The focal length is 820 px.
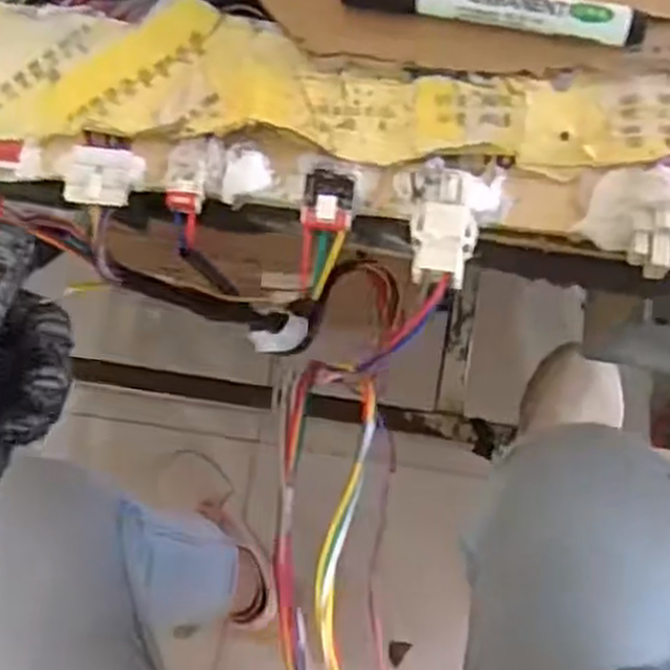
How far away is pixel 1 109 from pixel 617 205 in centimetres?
27.1

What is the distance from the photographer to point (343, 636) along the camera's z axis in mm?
1024

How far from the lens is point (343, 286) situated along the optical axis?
0.559 m

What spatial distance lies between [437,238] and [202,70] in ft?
0.444

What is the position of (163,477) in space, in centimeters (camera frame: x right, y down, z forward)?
(-22.8, 18.9, 109.6)

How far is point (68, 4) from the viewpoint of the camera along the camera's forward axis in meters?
0.379

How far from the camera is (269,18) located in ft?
1.204

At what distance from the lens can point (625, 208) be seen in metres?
0.335

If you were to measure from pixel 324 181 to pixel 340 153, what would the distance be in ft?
0.051

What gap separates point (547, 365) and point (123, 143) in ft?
1.871

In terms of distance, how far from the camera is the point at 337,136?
35.2 cm

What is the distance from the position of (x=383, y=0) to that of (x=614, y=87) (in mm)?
106

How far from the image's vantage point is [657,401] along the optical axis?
1.098 meters

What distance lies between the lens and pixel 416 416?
87.6 cm

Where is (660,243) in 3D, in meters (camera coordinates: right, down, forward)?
(0.126, -0.035, 0.319)

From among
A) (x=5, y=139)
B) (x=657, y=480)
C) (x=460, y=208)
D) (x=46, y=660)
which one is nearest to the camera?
(x=460, y=208)

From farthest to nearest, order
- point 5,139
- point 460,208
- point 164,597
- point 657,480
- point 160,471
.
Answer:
point 160,471
point 164,597
point 657,480
point 5,139
point 460,208

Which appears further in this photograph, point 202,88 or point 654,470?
point 654,470

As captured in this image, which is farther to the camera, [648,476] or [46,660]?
[46,660]

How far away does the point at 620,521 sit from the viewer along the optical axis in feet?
1.403

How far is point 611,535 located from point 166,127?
29.7 centimetres

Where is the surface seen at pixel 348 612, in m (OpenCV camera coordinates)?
(0.015, 0.331, 0.992)

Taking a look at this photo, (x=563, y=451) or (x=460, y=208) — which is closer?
(x=460, y=208)
